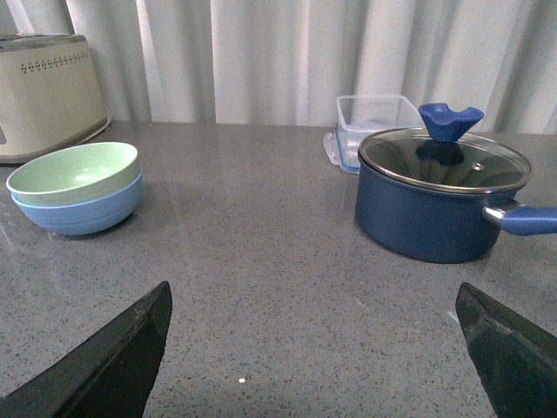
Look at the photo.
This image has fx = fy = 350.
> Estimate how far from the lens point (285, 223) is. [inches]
Approx. 16.3 in.
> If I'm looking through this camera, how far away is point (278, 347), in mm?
Approx. 263 mm.
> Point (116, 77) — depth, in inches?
Approx. 29.0 in.
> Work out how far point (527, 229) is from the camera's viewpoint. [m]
Approx. 0.283 m.
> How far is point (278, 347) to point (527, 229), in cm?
Approx. 22.5 cm.
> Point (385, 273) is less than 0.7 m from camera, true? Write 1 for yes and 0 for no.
1
